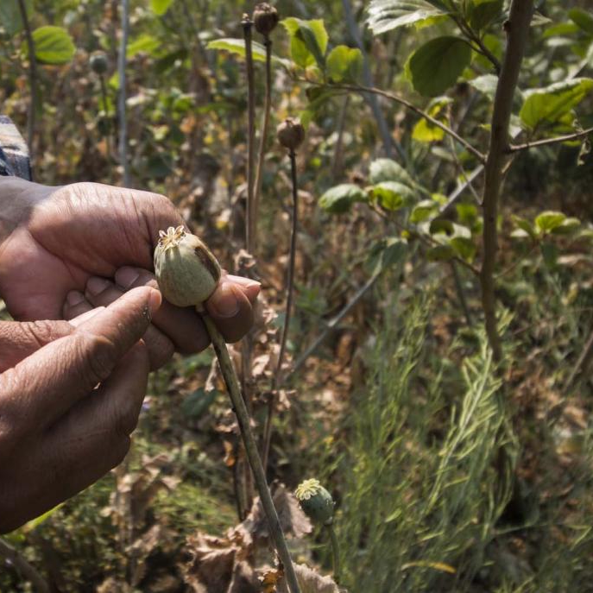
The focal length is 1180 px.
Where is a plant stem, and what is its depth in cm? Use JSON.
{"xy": [287, 313], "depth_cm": 73.9}
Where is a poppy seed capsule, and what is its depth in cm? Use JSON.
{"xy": [185, 268], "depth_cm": 56.9}
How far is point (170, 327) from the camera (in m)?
0.619
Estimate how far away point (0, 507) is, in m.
0.518
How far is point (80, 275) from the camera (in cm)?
67.9
